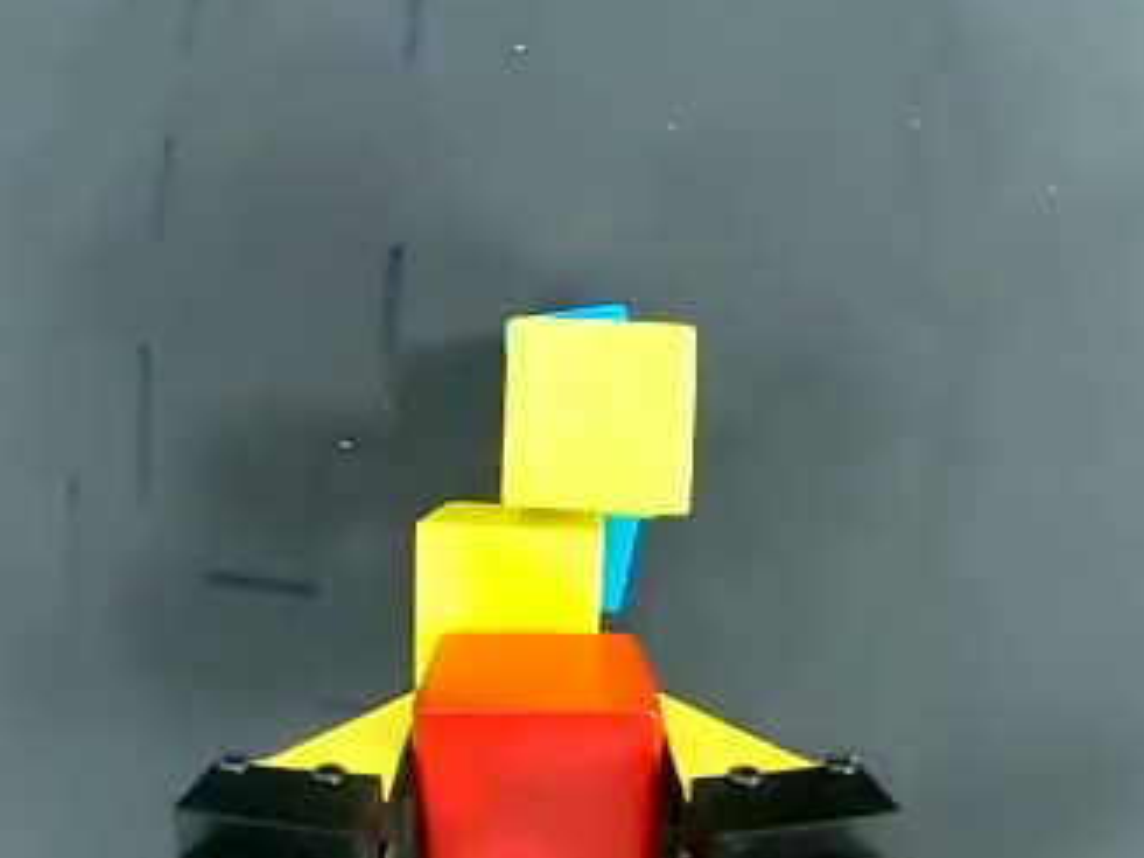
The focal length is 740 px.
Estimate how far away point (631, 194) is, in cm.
20.2
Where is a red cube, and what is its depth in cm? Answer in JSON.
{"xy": [537, 723], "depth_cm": 8.7}
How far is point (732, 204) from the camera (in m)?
0.200
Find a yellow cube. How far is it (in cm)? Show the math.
Pixel: (596, 418)
Edge pixels: (504, 412), (693, 422)
Size in pixels = √((693 - 504)² + (422 - 412)²) = 189 px
Physical size ≈ 3.0 cm
Depth = focal length · physical size / size in pixels = 740 · 3.0 / 189 = 11.7 cm
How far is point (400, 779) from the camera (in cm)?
8.3
